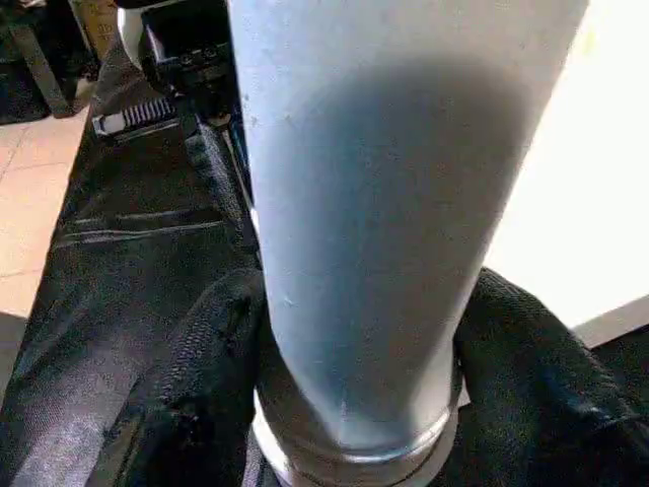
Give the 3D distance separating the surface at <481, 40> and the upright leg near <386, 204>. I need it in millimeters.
21 millimetres or so.

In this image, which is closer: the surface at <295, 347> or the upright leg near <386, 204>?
The upright leg near <386, 204> is nearer the lens.

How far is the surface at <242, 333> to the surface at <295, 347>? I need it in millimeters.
About 11 millimetres, straight-line.

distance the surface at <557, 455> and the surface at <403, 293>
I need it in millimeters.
I get 34 millimetres.

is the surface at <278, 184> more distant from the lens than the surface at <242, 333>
Nope.

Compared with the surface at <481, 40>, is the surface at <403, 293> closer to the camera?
Nope.

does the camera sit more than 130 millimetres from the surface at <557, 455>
Nope.

